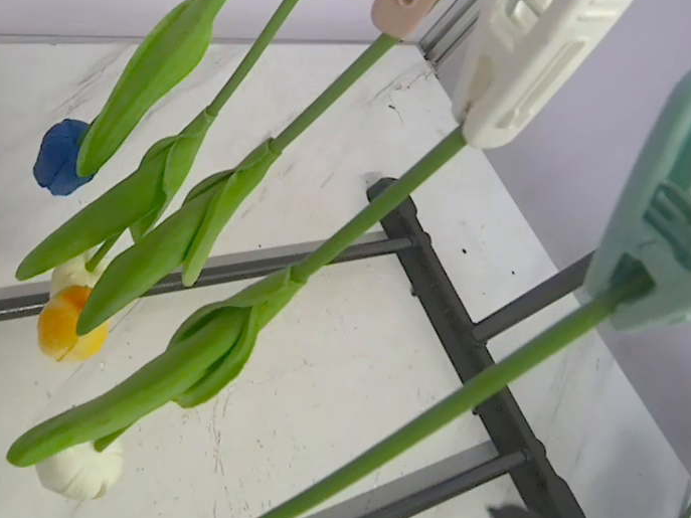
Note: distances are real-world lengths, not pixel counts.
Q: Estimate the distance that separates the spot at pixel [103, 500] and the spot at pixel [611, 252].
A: 366 mm
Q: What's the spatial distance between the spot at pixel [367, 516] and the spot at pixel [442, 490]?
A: 72 mm
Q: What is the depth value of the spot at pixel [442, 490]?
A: 565 mm
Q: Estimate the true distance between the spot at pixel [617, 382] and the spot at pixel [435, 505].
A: 300 mm
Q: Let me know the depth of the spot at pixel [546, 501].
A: 613 mm
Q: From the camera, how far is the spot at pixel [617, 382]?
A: 778 mm
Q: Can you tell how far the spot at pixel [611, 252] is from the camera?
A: 137 mm
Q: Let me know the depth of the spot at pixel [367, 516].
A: 518 mm
